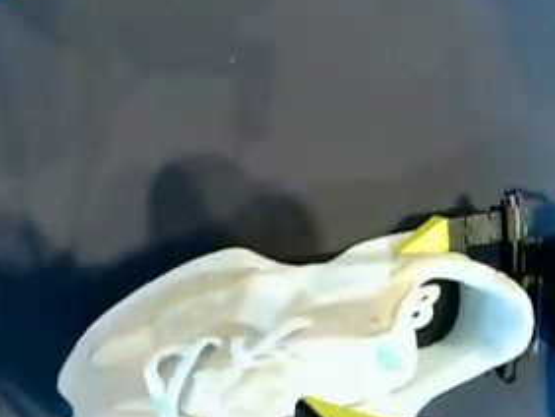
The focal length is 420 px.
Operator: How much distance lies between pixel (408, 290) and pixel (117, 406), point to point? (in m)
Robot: 0.165 m
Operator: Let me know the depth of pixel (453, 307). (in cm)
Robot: 28.1 cm
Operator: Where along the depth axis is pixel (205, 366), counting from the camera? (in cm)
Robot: 18.9 cm
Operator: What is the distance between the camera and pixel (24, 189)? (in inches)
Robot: 9.4 in
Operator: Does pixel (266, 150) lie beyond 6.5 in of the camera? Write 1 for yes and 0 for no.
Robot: 1
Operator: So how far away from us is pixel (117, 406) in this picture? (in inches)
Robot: 7.5 in
